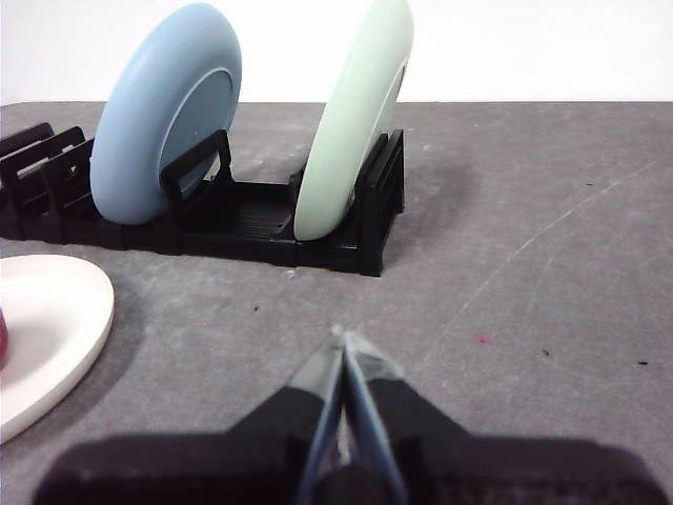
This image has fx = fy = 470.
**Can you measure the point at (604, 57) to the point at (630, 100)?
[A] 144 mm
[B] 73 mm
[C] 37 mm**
B

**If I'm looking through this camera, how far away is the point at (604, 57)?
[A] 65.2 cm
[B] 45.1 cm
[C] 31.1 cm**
A

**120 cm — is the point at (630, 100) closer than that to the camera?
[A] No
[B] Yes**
B

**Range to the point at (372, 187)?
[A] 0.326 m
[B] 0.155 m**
A

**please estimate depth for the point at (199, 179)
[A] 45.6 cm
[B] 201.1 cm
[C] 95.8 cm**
A

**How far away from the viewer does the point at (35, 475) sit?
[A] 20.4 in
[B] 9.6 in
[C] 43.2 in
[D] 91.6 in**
B

